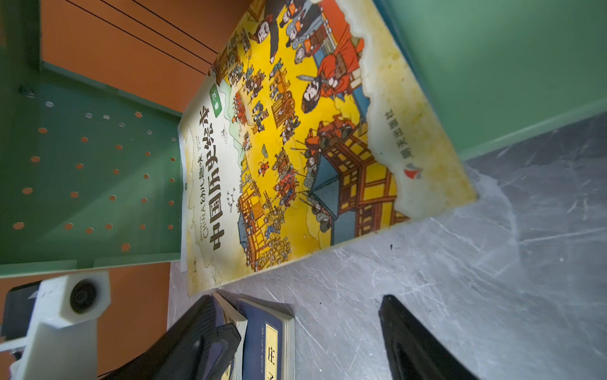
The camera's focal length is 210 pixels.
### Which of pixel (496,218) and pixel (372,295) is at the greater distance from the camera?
Pixel (372,295).

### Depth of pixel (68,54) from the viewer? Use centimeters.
44 centimetres.

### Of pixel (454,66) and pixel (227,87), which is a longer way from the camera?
Pixel (227,87).

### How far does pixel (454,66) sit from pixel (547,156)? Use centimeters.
13 centimetres.

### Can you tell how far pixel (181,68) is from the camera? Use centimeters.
50 centimetres.

